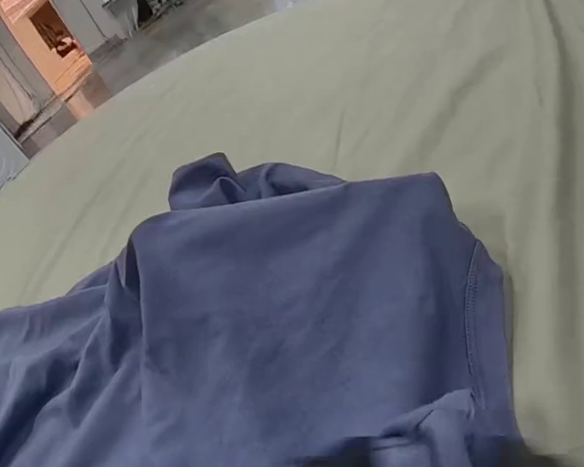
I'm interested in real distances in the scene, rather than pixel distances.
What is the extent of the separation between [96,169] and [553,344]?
635 mm

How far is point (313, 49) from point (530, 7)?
26.4 cm

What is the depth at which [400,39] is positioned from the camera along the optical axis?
406 millimetres

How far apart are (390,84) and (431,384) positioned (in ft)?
0.933

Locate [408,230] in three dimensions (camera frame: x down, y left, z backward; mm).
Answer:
(-1, -53, -181)

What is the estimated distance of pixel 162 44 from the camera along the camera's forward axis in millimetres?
4260

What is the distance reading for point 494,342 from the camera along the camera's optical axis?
0.493 feet

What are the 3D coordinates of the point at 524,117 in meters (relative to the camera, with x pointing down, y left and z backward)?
(-0.084, -0.151, -0.237)

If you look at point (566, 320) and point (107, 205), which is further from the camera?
point (107, 205)

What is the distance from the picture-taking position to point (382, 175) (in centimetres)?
26.5

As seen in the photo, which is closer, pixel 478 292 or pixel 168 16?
pixel 478 292

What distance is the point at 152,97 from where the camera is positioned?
705mm

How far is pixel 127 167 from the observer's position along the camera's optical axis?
521 millimetres

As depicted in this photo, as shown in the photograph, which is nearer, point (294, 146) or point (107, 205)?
point (294, 146)

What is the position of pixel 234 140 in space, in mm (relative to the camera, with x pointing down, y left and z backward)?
(-92, 60, -408)

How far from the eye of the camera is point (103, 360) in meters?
0.264

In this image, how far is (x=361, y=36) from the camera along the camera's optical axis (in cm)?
45.6

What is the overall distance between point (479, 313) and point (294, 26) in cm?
58.5

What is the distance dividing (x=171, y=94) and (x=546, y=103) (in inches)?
22.71

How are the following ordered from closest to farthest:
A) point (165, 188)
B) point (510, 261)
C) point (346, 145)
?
point (510, 261) < point (346, 145) < point (165, 188)

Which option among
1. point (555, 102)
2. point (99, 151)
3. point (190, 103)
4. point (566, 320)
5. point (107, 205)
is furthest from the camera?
point (99, 151)

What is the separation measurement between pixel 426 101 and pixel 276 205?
0.168 m

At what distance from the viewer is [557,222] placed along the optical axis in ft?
0.578
